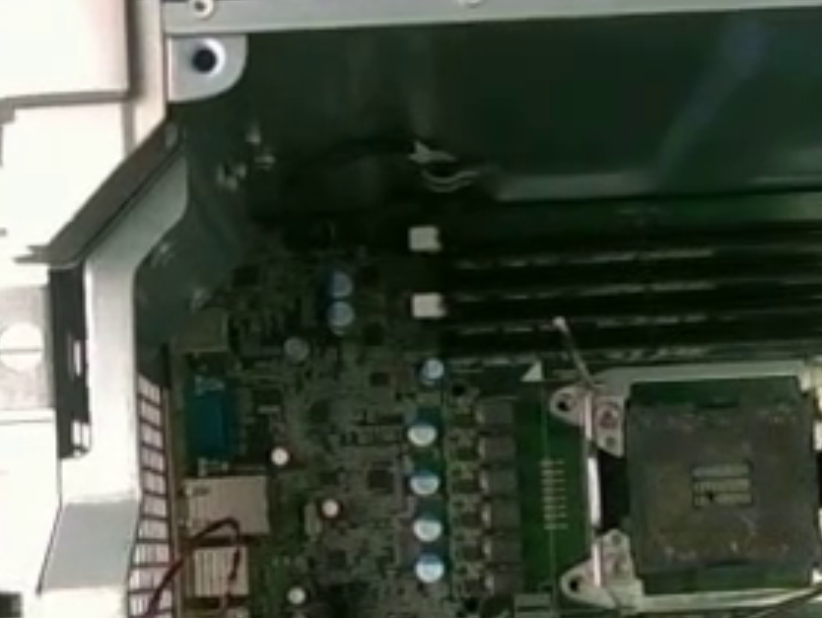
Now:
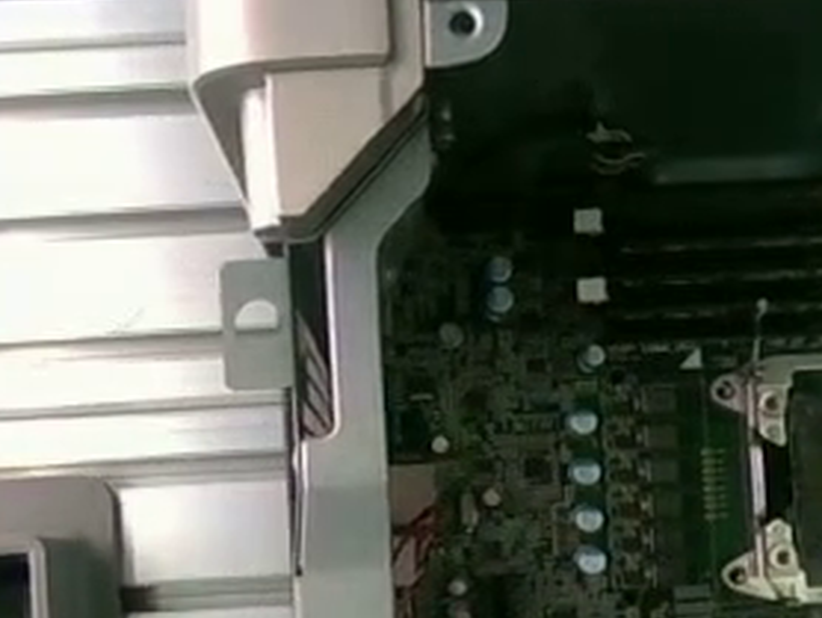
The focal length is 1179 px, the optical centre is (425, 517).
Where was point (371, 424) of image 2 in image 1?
[123, 444]
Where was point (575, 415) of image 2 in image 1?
[414, 427]
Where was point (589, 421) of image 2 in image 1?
[428, 433]
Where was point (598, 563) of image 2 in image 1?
[436, 572]
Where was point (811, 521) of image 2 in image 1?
[647, 531]
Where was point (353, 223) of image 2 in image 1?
[111, 250]
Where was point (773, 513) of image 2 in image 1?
[609, 523]
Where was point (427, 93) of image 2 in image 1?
[177, 125]
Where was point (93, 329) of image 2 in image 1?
out of view
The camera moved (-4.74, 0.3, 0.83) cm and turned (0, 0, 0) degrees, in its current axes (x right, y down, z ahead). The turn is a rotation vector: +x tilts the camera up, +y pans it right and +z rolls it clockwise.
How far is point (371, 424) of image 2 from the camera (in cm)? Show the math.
In image 1: (123, 444)
Lens distortion: small
With the camera's turn undone = (123, 444) rotated by (0, 0, 0) degrees = (123, 444)
Parallax in x = 123 − 371 = -248 px
Pixels from centre = 123 − 425 = -302 px
Depth = (focal length × move right − pixels from centre × move ahead) ÷ parallax = (1179 × (-4.74) − (-302) × 0.83) ÷ (-248) = (-5588.46 − (-250.66)) ÷ (-248) = -5337.8 ÷ (-248) = 21.5 cm
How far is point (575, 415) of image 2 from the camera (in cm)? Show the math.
In image 1: (414, 427)
Lens distortion: small
With the camera's turn undone = (414, 427) rotated by (0, 0, 0) degrees = (414, 427)
Parallax in x = 414 − 575 = -161 px
Pixels from centre = 414 − 425 = -11 px
Depth = (focal length × move right − pixels from centre × move ahead) ÷ parallax = (1179 × (-4.74) − (-11) × 0.83) ÷ (-161) = (-5588.46 − (-9.13)) ÷ (-161) = -5579.33 ÷ (-161) = 34.7 cm
